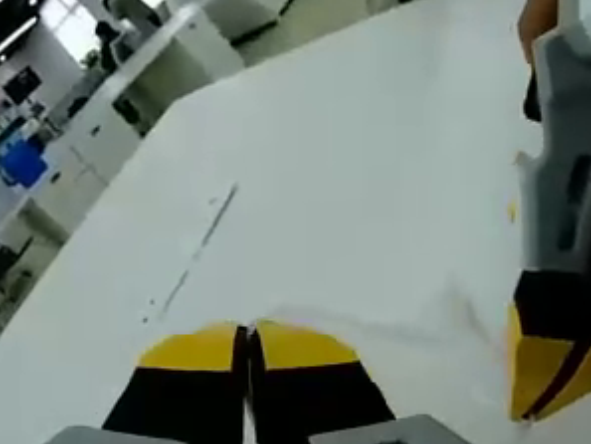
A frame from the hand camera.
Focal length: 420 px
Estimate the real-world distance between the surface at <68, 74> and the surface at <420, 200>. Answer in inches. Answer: roughly 221.7 inches
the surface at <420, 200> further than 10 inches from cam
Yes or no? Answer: yes
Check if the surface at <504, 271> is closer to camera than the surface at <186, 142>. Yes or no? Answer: yes
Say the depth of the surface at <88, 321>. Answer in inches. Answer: roughly 27.4 inches
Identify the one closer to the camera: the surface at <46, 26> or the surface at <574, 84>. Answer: the surface at <574, 84>
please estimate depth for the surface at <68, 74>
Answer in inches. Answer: roughly 186.9 inches
